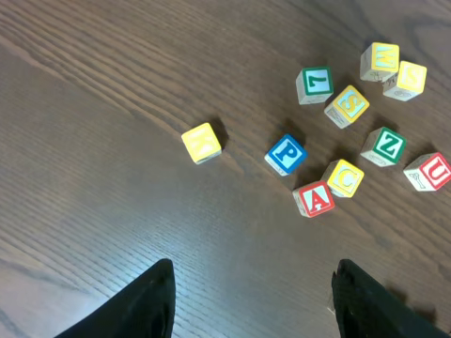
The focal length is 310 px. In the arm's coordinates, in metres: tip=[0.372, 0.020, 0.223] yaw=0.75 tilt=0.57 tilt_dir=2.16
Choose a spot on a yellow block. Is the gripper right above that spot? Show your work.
Yellow block: at (200, 141)
Where the gripper would land: (228, 224)
Error right in the image ≈ -0.030 m
Error up in the image ≈ 0.084 m
Image right, in the arm's axes = (cos(yaw), sin(yaw)) = (cos(0.75), sin(0.75)) = (0.732, 0.682)
Image up, in the arm's axes = (-sin(yaw), cos(yaw)) = (-0.682, 0.732)
Move = error right × image right + error up × image up = -0.030 × (0.732, 0.682) + 0.084 × (-0.682, 0.732) = (-0.079, 0.041) m
New position = tip + move = (0.372, 0.020) + (-0.079, 0.041) = (0.293, 0.061) m
Length of the move = √((-0.079)² + 0.041²) = 0.089 m
Lined up (within 0.02 m)? 0.089 ≥ 0.02, so no
